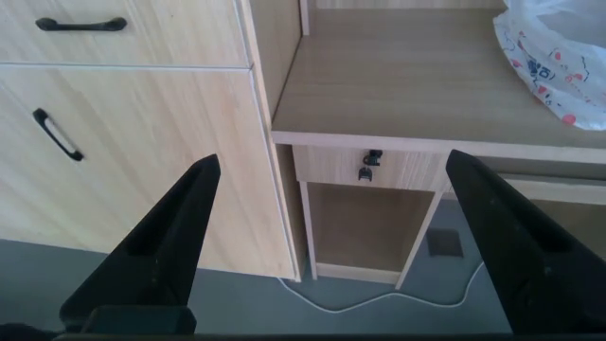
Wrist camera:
Along the viewing direction, how far away is the drawer fronts seen at (124, 43)? (Unit: cm)

39.8 cm.

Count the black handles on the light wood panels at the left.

There are two black handles.

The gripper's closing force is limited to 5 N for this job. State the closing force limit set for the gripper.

The closing force limit is 5 N.

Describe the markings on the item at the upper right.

It is white with small red and blue printed designs.

Camera distance of the spot at (462, 167)? (Unit: cm)

12.1 cm.

whether the spot at (459, 170) is farther from the viewer than the spot at (388, 316)
Yes or no?

No.

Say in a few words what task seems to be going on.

Approaching furniture, perhaps to open a drawer.

